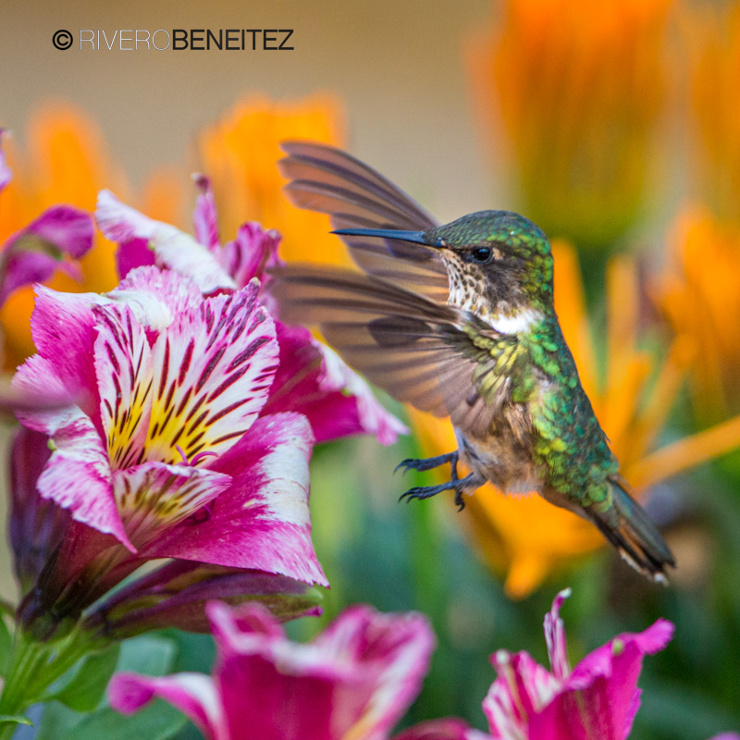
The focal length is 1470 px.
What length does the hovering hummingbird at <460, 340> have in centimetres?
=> Around 8.9 cm.
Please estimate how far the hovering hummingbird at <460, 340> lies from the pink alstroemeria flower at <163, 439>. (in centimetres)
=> Around 5.2 cm.
